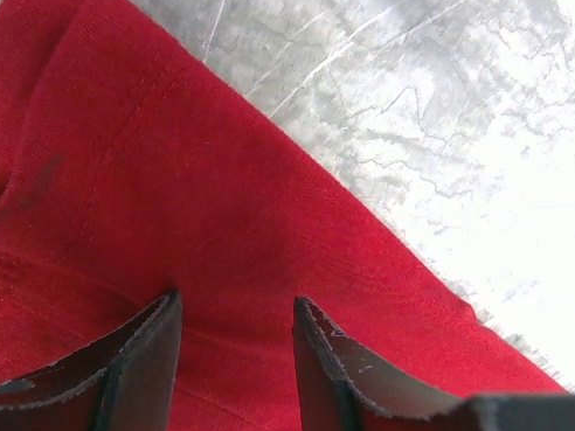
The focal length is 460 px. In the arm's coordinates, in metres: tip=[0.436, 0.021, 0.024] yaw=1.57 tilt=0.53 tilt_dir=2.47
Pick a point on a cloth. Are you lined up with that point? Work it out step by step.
Cloth: pixel (85, 174)
Where the gripper would land: (226, 287)
Offset right in the image ≈ -0.040 m
Offset up in the image ≈ 0.045 m
Image right, in the arm's axes = (cos(yaw), sin(yaw)) = (cos(1.57), sin(1.57)) = (0.001, 1.000)
Image up, in the arm's axes = (-sin(yaw), cos(yaw)) = (-1.000, 0.001)
Move = offset right × image right + offset up × image up = -0.040 × (0.001, 1.000) + 0.045 × (-1.000, 0.001) = (-0.045, -0.040) m
Goal = tip + move = (0.436, 0.021) + (-0.045, -0.040) = (0.391, -0.019) m
Distance to move = √((-0.045)² + (-0.040)²) = 0.060 m
Lined up (within 0.02 m)? 0.060 ≥ 0.02, so no
